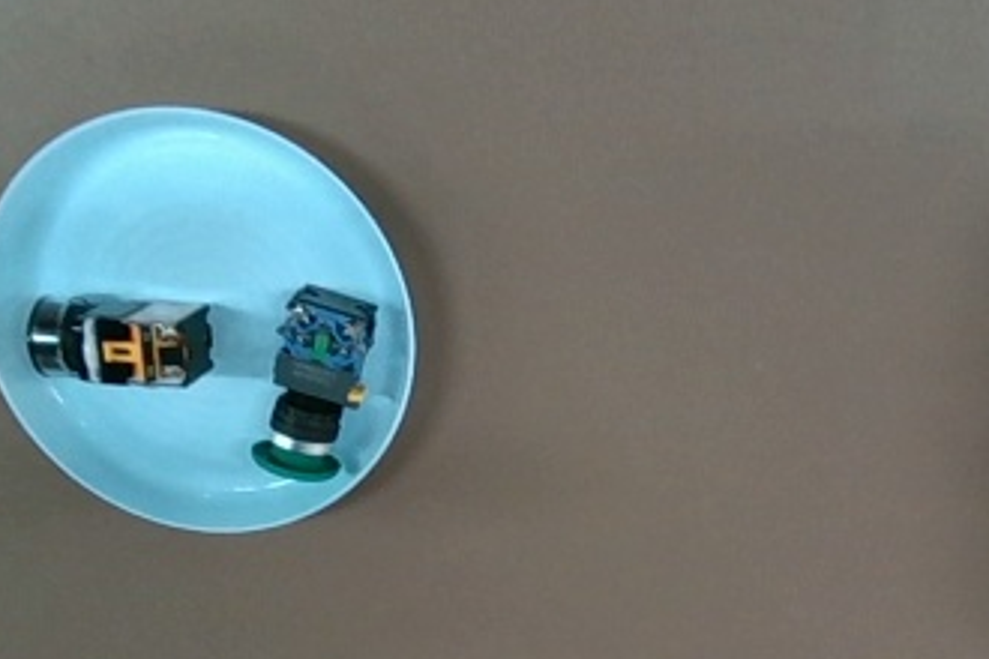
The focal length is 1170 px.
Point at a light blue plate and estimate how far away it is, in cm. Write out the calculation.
Location: (178, 205)
Edges: (33, 158), (357, 482)
Size in the image = √((357 - 33)² + (482 - 158)²) = 458 px
True size ≈ 18.5 cm
Distance from the camera = focal length × true size / size in the image = 1170 × 18.5 / 458 = 47.3 cm
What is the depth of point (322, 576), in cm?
55.5
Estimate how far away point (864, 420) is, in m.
0.52
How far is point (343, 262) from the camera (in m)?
0.49
